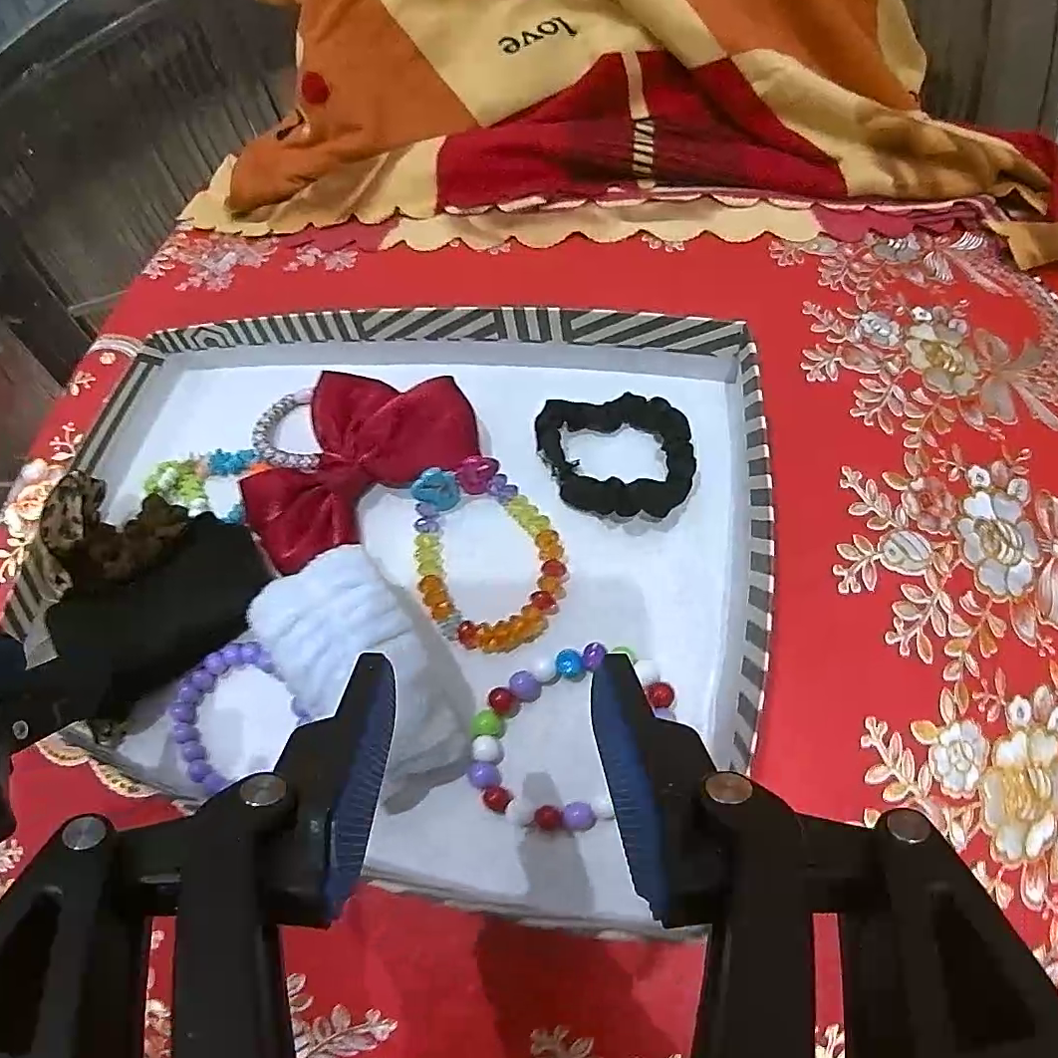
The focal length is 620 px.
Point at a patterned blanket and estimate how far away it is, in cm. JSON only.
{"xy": [540, 5], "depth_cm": 34.0}
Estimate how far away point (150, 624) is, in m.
0.216
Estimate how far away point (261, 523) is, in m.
0.245
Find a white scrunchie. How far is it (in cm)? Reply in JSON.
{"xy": [330, 612], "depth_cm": 19.0}
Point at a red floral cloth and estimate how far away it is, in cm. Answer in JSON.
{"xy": [983, 581], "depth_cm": 18.9}
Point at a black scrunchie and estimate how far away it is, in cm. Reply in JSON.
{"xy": [613, 495], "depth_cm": 22.4}
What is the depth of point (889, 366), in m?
0.250
